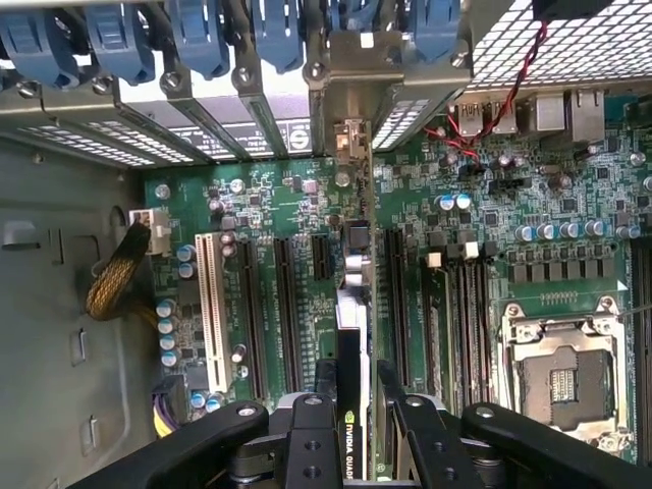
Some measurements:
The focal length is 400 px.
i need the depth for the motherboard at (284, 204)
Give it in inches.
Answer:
9
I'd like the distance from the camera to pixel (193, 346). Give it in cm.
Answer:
22
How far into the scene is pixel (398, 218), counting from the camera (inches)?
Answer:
9
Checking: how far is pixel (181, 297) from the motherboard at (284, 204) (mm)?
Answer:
76
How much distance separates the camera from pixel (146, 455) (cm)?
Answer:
8
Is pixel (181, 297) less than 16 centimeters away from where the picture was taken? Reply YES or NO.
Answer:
NO.
